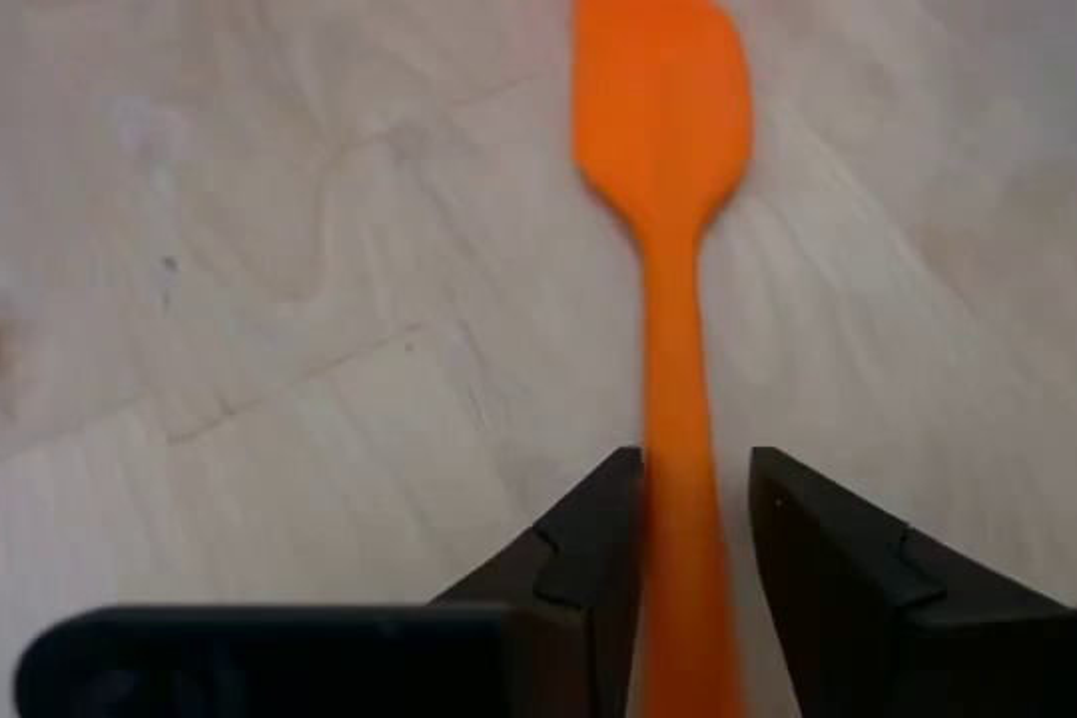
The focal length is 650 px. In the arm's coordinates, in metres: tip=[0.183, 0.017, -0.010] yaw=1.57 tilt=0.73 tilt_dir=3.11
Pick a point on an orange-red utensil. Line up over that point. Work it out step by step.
Orange-red utensil: at (661, 72)
Spot straight below the gripper: (691, 476)
Gap right in the image ≈ -0.003 m
Gap up in the image ≈ 0.090 m
Image right, in the arm's axes = (cos(yaw), sin(yaw)) = (cos(1.57), sin(1.57)) = (0.001, 1.000)
Image up, in the arm's axes = (-sin(yaw), cos(yaw)) = (-1.000, 0.001)
Move = gap right × image right + gap up × image up = -0.003 × (0.001, 1.000) + 0.090 × (-1.000, 0.001) = (-0.090, -0.003) m
Goal = tip + move = (0.183, 0.017) + (-0.090, -0.003) = (0.093, 0.014) m
Length of the move = √((-0.090)² + (-0.003)²) = 0.090 m
Lined up before moving (within 0.02 m)? 0.090 ≥ 0.02, so no
